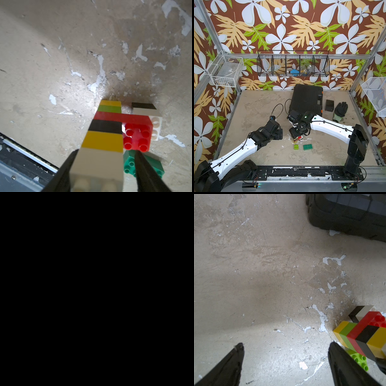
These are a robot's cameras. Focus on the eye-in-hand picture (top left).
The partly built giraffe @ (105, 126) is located 2.5 cm from the end effector's fingertips.
